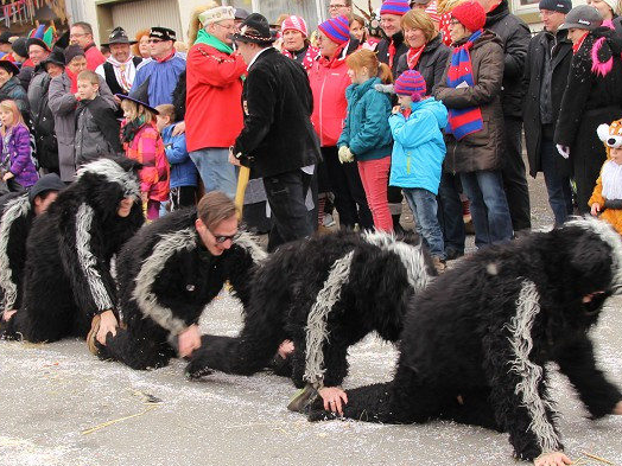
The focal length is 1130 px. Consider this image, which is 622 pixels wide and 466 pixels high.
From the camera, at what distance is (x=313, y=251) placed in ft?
19.1

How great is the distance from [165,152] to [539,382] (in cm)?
606

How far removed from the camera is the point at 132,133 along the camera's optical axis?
10414 millimetres

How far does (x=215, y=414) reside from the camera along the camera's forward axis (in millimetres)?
6050

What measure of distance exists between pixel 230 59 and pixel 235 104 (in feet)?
1.27

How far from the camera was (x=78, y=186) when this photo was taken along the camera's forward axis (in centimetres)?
749

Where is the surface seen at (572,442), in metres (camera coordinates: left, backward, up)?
(-1.19, -5.09, -0.95)

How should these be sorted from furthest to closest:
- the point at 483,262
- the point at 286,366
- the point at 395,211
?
the point at 395,211 → the point at 286,366 → the point at 483,262

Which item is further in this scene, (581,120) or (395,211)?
(395,211)

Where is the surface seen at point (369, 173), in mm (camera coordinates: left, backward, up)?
(-499, -9638, 502)

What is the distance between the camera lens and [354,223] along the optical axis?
10774 millimetres

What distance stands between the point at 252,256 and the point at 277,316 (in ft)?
3.12

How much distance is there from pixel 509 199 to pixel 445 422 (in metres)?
3.98

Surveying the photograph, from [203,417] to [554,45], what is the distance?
467 cm

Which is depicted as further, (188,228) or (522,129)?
(522,129)

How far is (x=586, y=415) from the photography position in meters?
5.41

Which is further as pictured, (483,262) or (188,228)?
(188,228)

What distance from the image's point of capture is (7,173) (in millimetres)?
11730

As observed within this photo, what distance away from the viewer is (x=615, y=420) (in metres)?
5.40

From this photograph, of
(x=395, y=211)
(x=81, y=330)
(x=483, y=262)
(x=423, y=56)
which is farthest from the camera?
(x=395, y=211)

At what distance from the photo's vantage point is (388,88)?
9.53m

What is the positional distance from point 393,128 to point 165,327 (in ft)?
10.0

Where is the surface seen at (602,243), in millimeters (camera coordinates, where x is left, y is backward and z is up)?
(-1237, -4805, -47)
